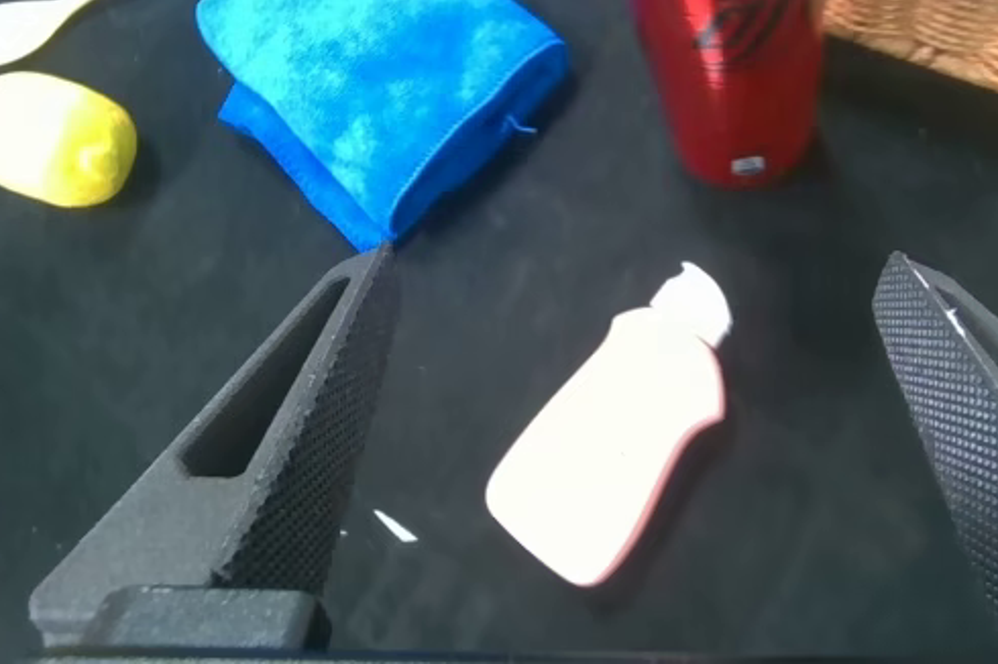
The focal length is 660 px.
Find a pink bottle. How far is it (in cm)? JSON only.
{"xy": [614, 449], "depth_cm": 22.9}
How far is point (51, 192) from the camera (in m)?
0.324
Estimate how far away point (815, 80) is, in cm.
22.3
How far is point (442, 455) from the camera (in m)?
0.272
